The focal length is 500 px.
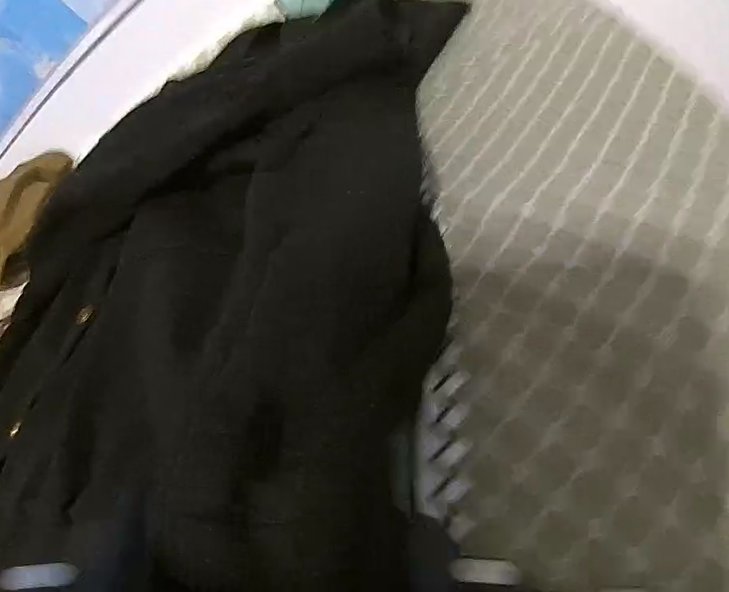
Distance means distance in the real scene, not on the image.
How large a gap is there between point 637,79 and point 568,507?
15.9 centimetres

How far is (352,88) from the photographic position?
242 mm

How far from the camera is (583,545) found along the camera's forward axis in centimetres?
9.2

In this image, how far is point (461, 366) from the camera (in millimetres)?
137

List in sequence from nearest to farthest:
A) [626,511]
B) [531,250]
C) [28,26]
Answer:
[626,511] < [531,250] < [28,26]

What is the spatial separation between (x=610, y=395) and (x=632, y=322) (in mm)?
21

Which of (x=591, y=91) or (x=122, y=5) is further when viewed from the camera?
(x=122, y=5)

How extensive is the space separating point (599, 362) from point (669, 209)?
54 millimetres

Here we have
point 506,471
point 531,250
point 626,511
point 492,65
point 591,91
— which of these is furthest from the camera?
point 492,65

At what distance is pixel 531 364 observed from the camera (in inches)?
4.96

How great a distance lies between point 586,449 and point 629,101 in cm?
12.9

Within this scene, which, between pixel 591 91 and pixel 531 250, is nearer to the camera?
pixel 531 250

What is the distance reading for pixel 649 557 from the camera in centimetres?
8.2

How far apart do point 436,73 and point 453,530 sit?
21.8cm

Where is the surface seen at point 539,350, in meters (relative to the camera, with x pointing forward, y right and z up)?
(0.127, 0.047, -0.013)

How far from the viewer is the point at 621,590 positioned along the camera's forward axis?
0.256 feet

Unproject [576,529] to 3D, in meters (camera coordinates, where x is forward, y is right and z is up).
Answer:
(0.095, 0.050, -0.049)

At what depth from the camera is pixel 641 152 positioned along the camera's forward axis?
5.63 inches

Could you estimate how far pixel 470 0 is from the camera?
27.9 cm

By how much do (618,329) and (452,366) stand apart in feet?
0.159

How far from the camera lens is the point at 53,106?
1.672ft

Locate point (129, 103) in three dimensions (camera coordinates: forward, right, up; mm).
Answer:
(525, -271, 244)

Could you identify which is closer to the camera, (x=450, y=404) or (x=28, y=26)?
(x=450, y=404)
